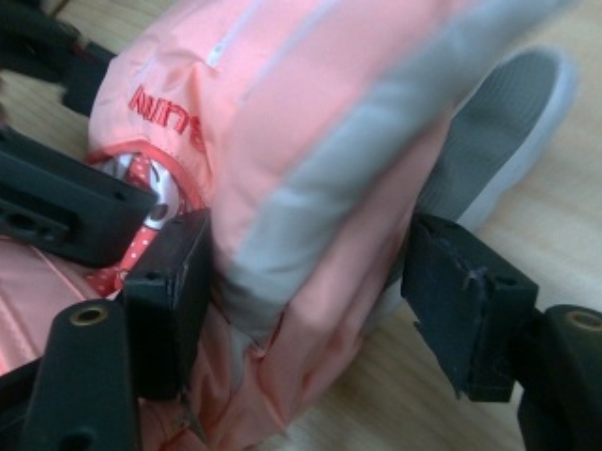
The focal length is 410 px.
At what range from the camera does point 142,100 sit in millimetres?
110

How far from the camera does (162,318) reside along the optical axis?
0.066 metres

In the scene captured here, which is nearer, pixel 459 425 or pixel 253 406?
pixel 253 406

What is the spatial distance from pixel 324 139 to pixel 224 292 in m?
0.040

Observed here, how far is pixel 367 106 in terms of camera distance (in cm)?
6.5

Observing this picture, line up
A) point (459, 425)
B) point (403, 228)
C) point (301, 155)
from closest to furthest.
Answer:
point (301, 155), point (403, 228), point (459, 425)

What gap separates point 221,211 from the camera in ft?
0.273

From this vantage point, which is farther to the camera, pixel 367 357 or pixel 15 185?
pixel 367 357

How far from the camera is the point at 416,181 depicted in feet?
0.254

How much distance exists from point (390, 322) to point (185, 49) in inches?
4.01

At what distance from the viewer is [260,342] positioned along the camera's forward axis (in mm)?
89

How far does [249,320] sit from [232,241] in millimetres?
18

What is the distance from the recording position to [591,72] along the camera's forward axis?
0.494 feet

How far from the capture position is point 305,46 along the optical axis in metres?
0.070

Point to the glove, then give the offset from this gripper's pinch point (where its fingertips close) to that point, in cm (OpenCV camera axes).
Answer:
(313, 170), offset (0.2, -1.6, -4.4)

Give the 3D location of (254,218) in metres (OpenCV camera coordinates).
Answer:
(-0.009, -0.001, 0.077)

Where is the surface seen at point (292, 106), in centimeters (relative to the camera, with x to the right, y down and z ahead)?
(-0.2, -2.0, 7.0)

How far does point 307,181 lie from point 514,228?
0.095 metres
